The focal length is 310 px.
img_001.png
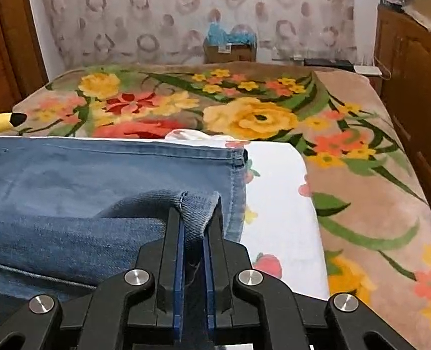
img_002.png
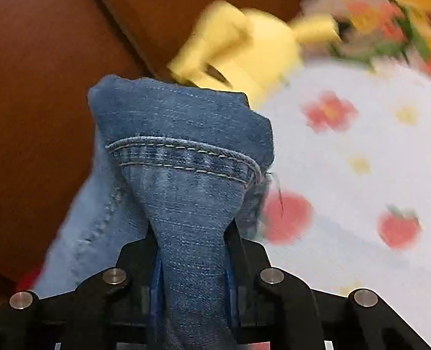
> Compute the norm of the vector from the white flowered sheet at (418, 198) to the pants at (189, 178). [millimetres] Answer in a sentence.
It comes to 265 mm.
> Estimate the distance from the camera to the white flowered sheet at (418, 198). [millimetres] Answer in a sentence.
I'd estimate 264 mm.
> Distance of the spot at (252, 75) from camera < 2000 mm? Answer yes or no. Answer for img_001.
Yes.
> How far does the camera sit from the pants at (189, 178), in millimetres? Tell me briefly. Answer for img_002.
Looks like 101 mm.
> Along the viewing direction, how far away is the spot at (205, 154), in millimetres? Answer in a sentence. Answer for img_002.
Its depth is about 103 mm.
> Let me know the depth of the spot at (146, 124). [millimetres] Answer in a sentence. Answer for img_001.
It's 963 mm away.
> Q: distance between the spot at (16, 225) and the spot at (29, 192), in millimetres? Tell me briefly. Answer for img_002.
Around 99 mm.
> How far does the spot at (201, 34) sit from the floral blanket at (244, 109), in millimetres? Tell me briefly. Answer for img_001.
~1216 mm
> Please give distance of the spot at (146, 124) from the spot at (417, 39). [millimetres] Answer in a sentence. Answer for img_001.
I get 1449 mm.
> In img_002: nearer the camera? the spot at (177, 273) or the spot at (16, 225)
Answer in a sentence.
That would be the spot at (177, 273).
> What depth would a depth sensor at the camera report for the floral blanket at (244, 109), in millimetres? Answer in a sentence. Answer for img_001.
It's about 1026 mm away.
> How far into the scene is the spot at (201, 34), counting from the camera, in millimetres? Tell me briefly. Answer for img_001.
Depth: 1986 mm.
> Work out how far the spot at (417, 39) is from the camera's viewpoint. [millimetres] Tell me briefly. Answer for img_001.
Maybe 1323 mm.
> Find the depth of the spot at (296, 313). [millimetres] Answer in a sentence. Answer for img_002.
I'd say 69 mm.
